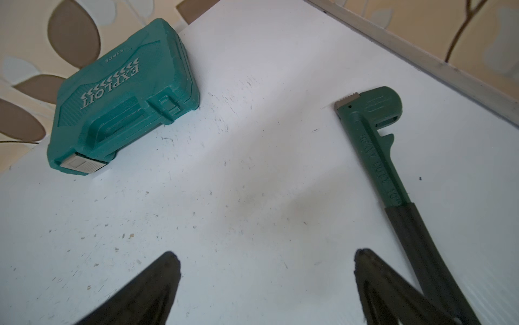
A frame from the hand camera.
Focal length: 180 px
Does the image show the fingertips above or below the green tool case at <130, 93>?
The fingertips appear below the green tool case at <130, 93> in the image.
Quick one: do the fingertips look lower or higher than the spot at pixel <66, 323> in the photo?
The fingertips are higher in the photo.
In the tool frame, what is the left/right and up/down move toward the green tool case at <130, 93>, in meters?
It's 0.213 m to the left and 0.048 m up in the gripper's frame.
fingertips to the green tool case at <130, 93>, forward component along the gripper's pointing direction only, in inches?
Roughly 9.1 in ahead of the tips.
